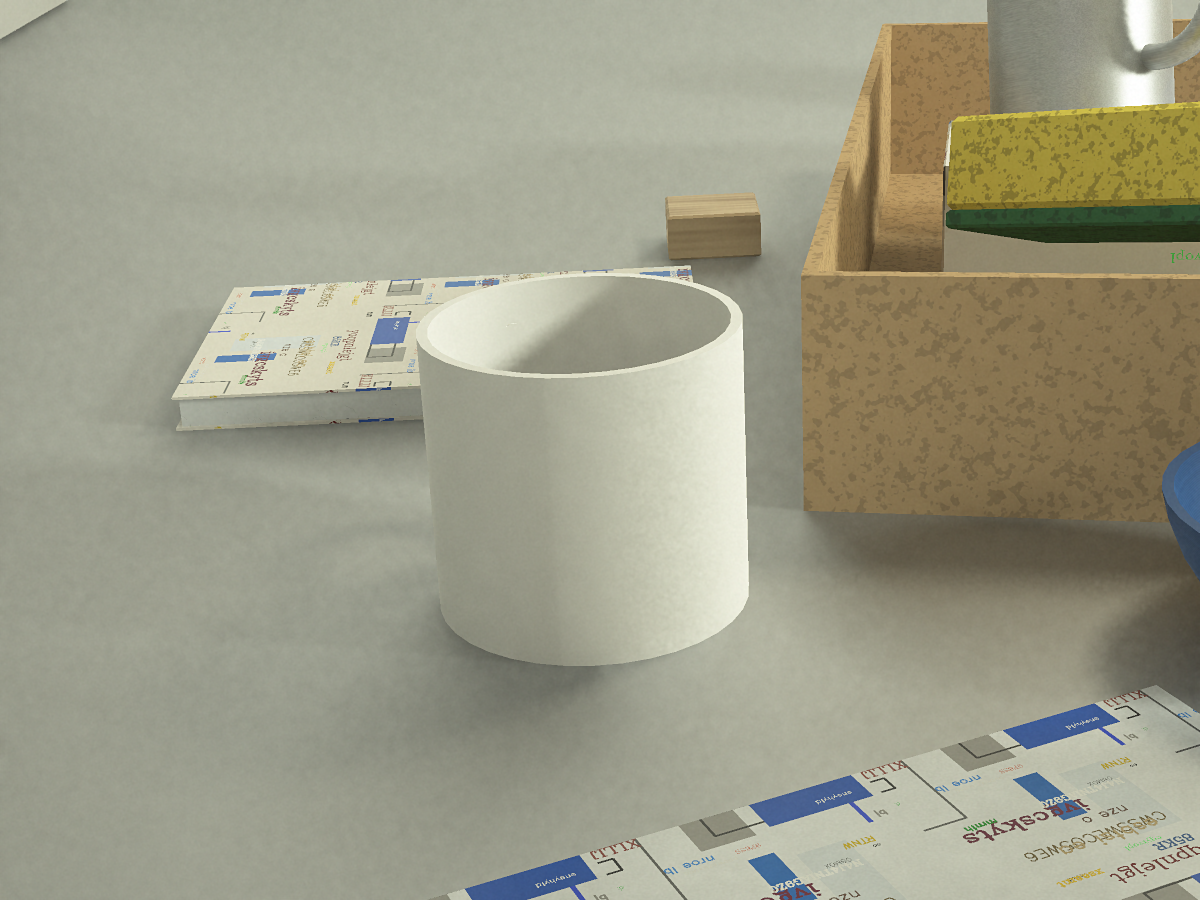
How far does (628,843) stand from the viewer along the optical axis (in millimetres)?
434

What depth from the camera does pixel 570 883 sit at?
0.421 metres

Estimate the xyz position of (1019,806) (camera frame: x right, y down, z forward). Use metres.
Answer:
(0.095, 0.080, 0.439)

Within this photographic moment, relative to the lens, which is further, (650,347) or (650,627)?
(650,347)

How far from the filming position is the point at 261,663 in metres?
0.521

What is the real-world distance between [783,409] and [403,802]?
0.867 ft

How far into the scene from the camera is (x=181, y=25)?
4.844ft

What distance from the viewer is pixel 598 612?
1.657ft

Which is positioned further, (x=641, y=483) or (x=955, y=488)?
(x=955, y=488)

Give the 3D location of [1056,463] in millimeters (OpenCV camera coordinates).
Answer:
(134, 4, 574)

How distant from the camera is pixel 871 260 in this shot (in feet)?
2.693

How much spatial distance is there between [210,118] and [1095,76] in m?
0.600

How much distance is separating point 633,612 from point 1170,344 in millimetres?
176

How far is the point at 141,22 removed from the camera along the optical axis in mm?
1498

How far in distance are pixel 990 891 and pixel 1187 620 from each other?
13.9cm

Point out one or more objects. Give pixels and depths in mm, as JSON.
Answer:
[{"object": "block", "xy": [713, 226], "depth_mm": 839}]

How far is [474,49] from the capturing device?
1.326m

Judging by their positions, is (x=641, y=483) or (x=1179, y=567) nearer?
(x=641, y=483)
